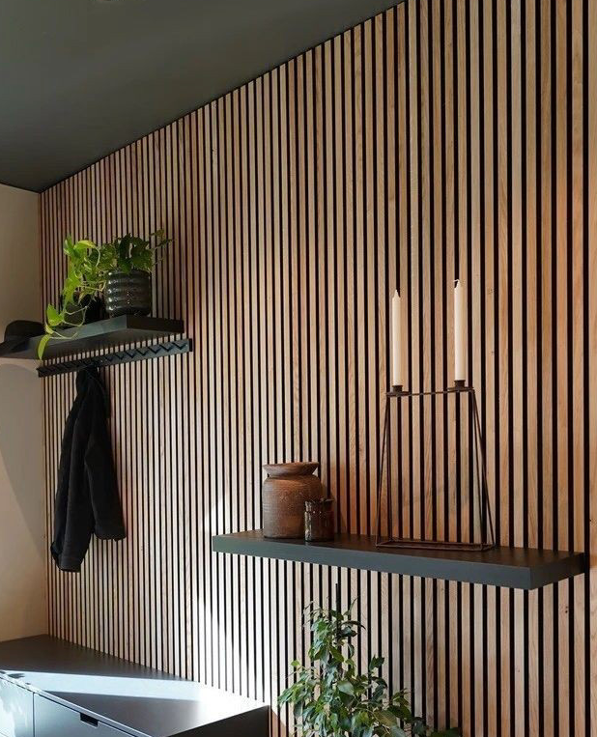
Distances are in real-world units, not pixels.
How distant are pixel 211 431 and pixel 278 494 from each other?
0.69m

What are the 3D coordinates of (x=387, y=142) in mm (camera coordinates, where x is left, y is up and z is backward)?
(-263, 665, -2477)

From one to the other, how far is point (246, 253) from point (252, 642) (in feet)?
4.52

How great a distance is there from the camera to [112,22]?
252cm

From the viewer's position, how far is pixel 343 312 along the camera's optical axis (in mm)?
2570

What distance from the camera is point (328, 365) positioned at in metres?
2.60

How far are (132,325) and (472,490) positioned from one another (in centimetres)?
146

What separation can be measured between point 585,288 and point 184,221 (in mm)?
1688

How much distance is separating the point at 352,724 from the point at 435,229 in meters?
1.37

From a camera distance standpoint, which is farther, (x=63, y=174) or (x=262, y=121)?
(x=63, y=174)

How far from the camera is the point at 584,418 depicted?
1968 millimetres

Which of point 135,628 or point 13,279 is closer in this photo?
point 135,628

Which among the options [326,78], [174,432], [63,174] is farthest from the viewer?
[63,174]

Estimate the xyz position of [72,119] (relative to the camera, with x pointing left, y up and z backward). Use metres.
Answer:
(0.88, 0.97, -3.24)

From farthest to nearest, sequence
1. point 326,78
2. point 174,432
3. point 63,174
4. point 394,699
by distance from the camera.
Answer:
point 63,174 → point 174,432 → point 326,78 → point 394,699

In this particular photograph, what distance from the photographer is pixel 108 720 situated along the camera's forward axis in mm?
2580

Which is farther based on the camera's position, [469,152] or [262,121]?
[262,121]

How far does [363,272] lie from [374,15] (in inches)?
29.9

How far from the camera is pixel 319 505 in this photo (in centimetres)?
232

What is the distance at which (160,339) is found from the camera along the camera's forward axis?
328cm

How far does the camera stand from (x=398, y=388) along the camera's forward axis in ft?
7.03

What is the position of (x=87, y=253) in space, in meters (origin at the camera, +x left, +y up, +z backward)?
(0.82, 0.44, -3.18)

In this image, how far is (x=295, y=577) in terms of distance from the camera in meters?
2.65
